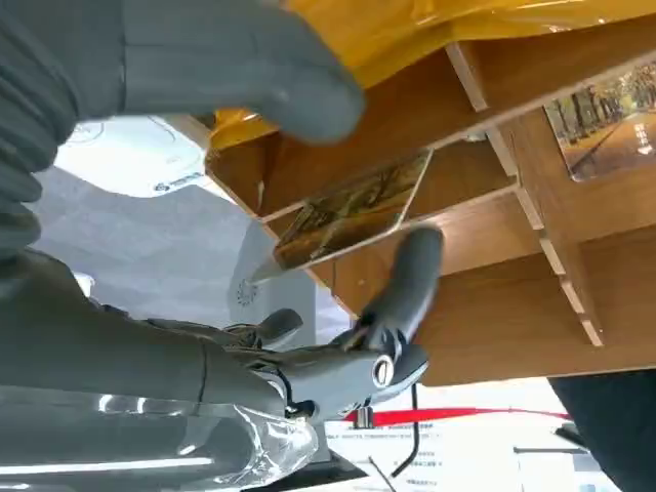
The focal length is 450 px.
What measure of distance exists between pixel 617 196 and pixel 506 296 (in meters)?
0.071

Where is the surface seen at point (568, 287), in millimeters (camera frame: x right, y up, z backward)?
(94, -16, -171)

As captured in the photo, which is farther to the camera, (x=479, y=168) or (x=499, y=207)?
(x=499, y=207)

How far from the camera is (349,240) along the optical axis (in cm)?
12.0

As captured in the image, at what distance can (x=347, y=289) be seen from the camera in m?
0.223

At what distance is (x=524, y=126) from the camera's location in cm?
17.5

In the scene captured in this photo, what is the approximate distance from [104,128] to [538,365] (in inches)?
9.27

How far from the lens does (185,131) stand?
0.218 meters

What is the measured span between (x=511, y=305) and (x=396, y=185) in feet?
0.423

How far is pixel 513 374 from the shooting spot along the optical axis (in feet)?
0.708

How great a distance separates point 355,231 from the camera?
12.3cm

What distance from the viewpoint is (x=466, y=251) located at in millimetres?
238

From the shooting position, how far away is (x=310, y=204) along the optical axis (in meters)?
0.172

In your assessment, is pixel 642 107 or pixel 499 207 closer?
pixel 642 107

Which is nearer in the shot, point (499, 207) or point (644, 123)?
point (644, 123)

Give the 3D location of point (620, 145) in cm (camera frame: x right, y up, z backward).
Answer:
(11.6, 4.0, -17.2)

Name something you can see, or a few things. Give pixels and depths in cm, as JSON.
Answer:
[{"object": "card", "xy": [354, 208], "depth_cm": 14.0}]

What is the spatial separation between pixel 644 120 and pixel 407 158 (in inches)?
3.79
